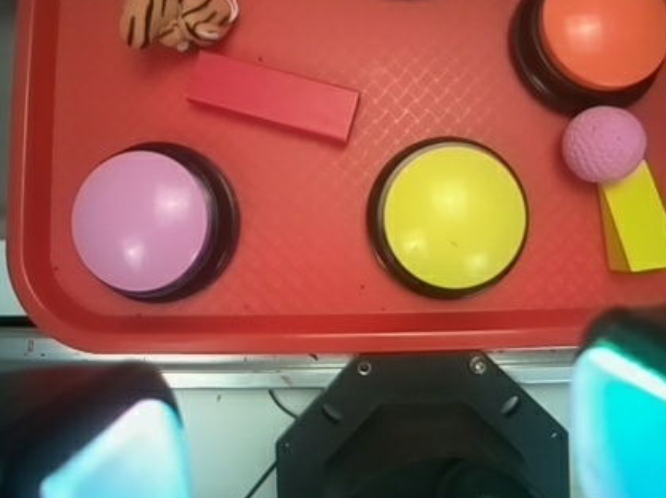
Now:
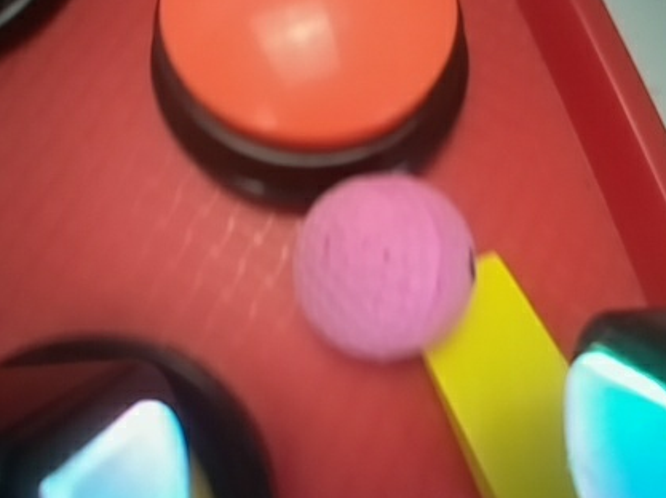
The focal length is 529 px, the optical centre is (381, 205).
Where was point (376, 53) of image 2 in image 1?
[628, 54]
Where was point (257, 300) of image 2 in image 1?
[533, 146]
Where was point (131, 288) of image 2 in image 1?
[480, 124]
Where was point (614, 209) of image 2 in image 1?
out of view
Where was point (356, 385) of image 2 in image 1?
[566, 195]
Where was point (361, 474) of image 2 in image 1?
[559, 232]
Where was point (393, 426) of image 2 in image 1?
[577, 217]
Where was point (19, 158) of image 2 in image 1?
[439, 51]
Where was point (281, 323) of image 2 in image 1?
[541, 159]
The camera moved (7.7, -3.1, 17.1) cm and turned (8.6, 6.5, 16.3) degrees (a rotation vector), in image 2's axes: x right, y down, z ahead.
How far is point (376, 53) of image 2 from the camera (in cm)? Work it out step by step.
Same point in image 1: (628, 54)
Lens distortion: small
Corrected for the turn = (628, 54) rotated by (-8.6, -6.5, -16.3) degrees = (515, 91)
Parallax in x = 515 - 376 = 139 px
Pixels from centre = 515 - 381 = 134 px
Depth = (focal length * move right - pixels from centre * move ahead) / parallax = (529 * 7.7 - 134 * 17.1) / 139 = (4073.3 - 2291.4) / 139 = 1781.9 / 139 = 12.8 cm
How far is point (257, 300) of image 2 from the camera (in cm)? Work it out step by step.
Same point in image 1: (533, 146)
Lens distortion: small
Corrected for the turn = (533, 146) rotated by (-8.6, -6.5, -16.3) degrees = (459, 195)
Parallax in x = 459 - 257 = 202 px
Pixels from centre = 459 - 381 = 78 px
Depth = (focal length * move right - pixels from centre * move ahead) / parallax = (529 * 7.7 - 78 * 17.1) / 202 = (4073.3 - 1333.8) / 202 = 2739.5 / 202 = 13.6 cm
